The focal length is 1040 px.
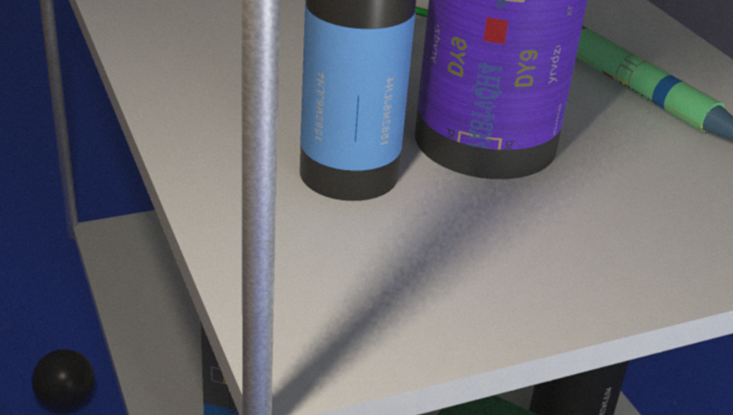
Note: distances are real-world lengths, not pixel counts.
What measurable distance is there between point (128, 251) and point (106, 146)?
7.02 inches

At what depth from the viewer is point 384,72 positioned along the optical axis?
39.5 cm

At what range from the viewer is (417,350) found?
0.355m

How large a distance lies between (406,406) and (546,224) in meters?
0.115

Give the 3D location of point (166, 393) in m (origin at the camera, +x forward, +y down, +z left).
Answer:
(0.685, 0.123, 0.132)

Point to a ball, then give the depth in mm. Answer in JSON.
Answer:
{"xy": [63, 379], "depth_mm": 660}

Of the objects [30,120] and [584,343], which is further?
[30,120]

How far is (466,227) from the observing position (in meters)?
0.415

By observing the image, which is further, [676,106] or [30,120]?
[30,120]

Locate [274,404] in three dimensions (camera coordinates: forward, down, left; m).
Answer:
(0.329, 0.062, 0.029)

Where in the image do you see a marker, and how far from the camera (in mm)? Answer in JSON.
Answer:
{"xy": [655, 85], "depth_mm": 501}

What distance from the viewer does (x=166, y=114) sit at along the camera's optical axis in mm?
472

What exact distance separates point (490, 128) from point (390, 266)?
80mm

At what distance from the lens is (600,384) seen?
0.632m

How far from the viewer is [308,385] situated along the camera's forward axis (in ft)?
1.107

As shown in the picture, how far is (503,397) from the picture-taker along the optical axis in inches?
27.69

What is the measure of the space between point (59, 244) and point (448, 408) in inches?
13.96

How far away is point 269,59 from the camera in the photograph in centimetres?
24.4

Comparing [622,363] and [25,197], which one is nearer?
[622,363]
